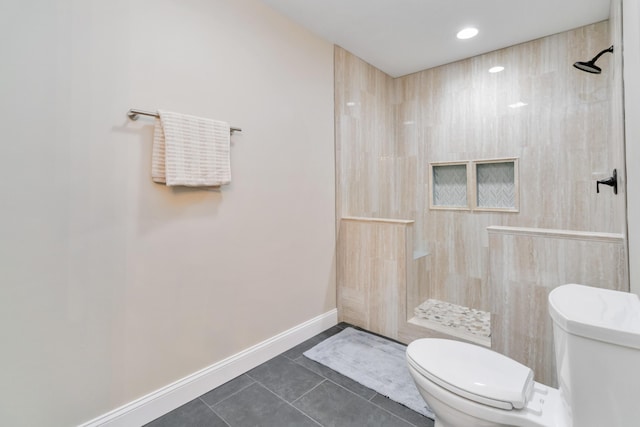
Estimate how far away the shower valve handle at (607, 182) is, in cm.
183.9
